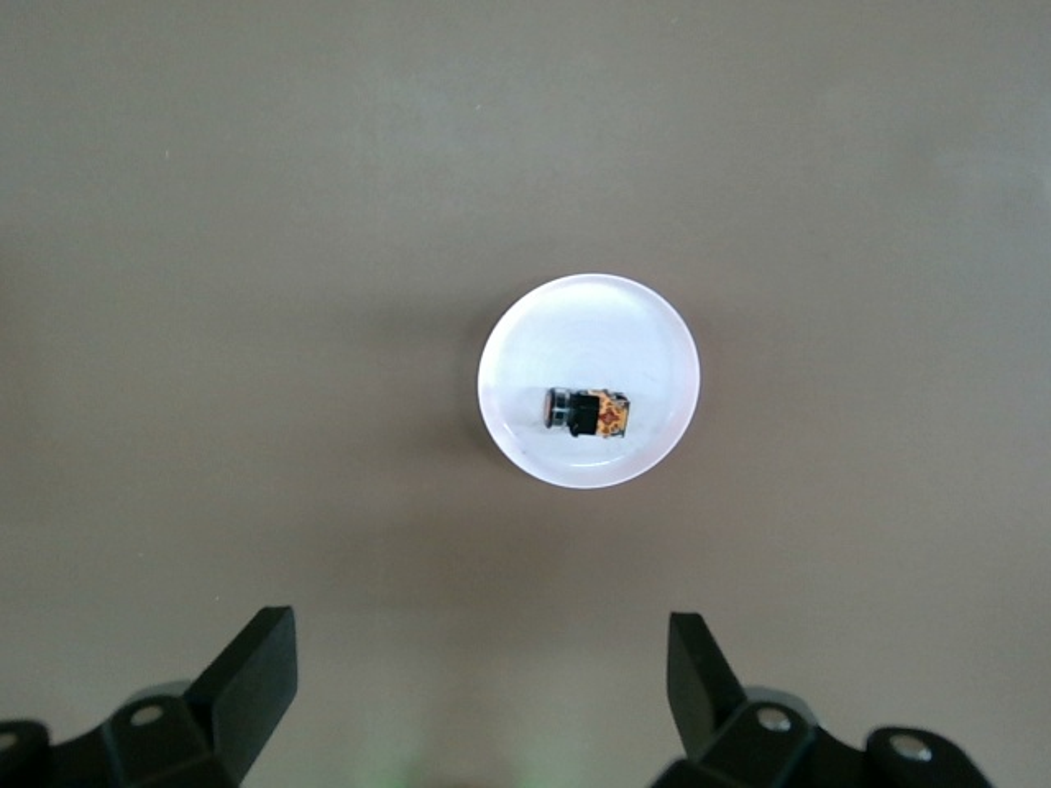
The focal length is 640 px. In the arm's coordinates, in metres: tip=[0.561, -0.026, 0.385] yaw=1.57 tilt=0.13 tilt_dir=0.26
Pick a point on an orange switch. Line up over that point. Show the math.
Orange switch: at (590, 412)
Spot straight below the gripper: (495, 359)
Offset right in the image ~ 0.076 m
Offset up in the image ~ -0.041 m
Image right, in the arm's axes = (cos(yaw), sin(yaw)) = (cos(1.57), sin(1.57)) = (0.001, 1.000)
Image up, in the arm's axes = (-sin(yaw), cos(yaw)) = (-1.000, 0.001)
Move = offset right * image right + offset up * image up = 0.076 * (0.001, 1.000) + (-0.041) * (-1.000, 0.001) = (0.041, 0.076) m
Goal = tip + move = (0.561, -0.026) + (0.041, 0.076) = (0.602, 0.050) m
Length of the move = sqrt(0.041**2 + 0.076**2) = 0.086 m
Already lined up (within 0.02 m)? 0.086 >= 0.02, so no
